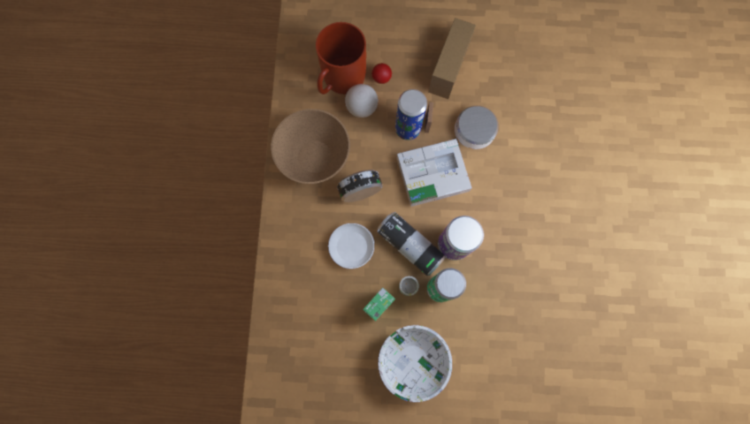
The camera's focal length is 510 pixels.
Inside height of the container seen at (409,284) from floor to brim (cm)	2.2 centimetres
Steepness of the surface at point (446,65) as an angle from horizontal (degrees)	0 deg
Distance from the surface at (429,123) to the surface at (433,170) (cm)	9.5 centimetres
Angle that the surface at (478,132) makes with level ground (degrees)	0 deg
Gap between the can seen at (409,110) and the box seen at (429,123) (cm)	0.9 centimetres
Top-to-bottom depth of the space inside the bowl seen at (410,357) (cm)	5.5 centimetres
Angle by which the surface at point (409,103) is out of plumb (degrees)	90 deg
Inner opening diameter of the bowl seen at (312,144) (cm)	14.5 centimetres
